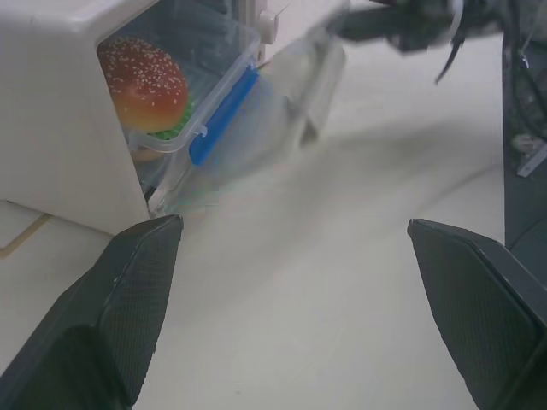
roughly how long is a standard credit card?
About 8.5 cm
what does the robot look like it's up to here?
It seems to be handling a clear container with a burger in it, at the opening of a white box-like appliance.
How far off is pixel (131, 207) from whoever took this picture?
Around 0.236 metres.
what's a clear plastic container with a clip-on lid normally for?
It's normally used to store food and keep it fresh.
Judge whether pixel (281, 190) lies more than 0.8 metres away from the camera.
no
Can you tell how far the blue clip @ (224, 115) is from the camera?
Somewhere near 0.304 metres.
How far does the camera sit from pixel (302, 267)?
Roughly 0.267 metres from the viewpoint.
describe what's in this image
A wrist camera view shows two dark gripper fingers over a white surface, with a sesame-bun burger in a clear container inside a white box-like appliance and a blurry robot arm at the top right.
